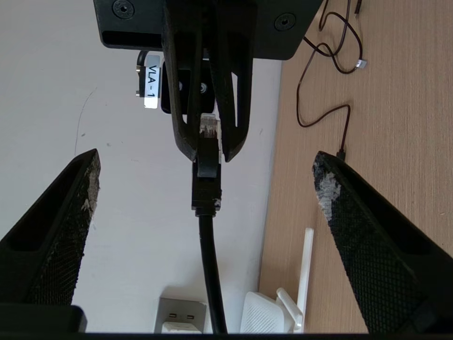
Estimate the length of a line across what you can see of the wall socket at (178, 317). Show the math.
Physical size ≈ 8.6 cm
Opposite edges: (156, 315), (204, 320)
Size in pixels = sqrt((204 - 156)^2 + (320 - 315)^2) = 48 px
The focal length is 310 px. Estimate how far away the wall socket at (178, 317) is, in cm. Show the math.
Distance from the camera = focal length * physical size / size in pixels = 310 * 8.6 / 48 = 55.5 cm
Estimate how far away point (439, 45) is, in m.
0.342
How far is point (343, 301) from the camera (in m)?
0.392
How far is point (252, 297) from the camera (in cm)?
52.1
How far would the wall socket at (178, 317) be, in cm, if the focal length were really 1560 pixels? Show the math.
Distance from the camera = focal length * physical size / size in pixels = 1560 * 8.6 / 48 = 279.5 cm
